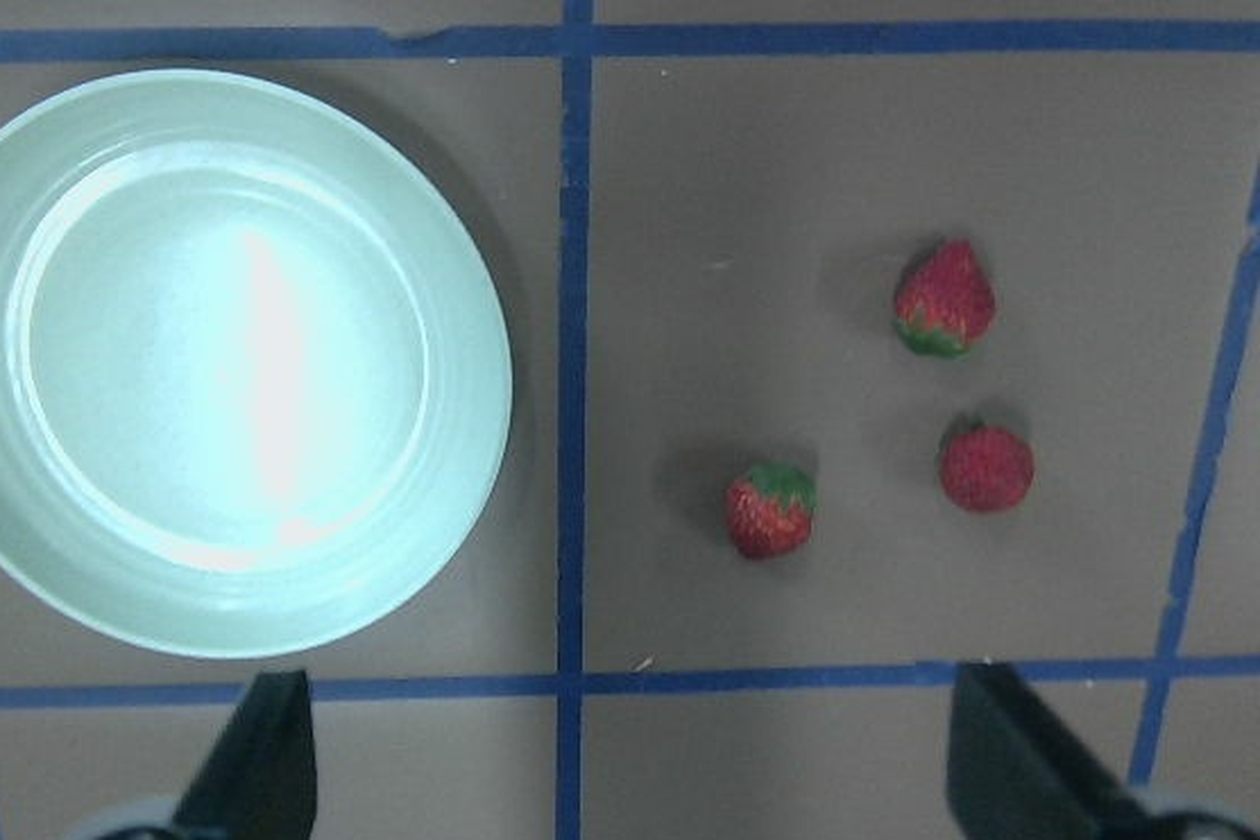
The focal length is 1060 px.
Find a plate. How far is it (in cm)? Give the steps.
Position in the image: (205, 345)
Edges: (205, 71), (205, 655)
Size in pixels = 655 - 71 = 584 px
Real size ≈ 19.7 cm
Depth = focal length · real size / size in pixels = 1060 · 19.7 / 584 = 35.8 cm
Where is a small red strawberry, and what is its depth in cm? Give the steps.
Position in the image: (773, 496)
Edges: (770, 465), (770, 555)
Size in pixels = 555 - 465 = 90 px
Real size ≈ 3.2 cm
Depth = focal length · real size / size in pixels = 1060 · 3.2 / 90 = 37.7 cm
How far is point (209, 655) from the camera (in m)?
0.376
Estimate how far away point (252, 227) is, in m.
0.348
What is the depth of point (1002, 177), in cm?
35.8
